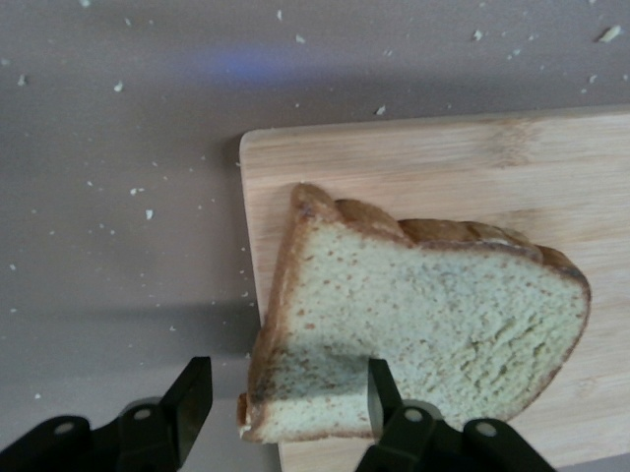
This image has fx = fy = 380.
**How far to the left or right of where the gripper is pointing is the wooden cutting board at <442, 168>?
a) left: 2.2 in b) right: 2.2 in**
b

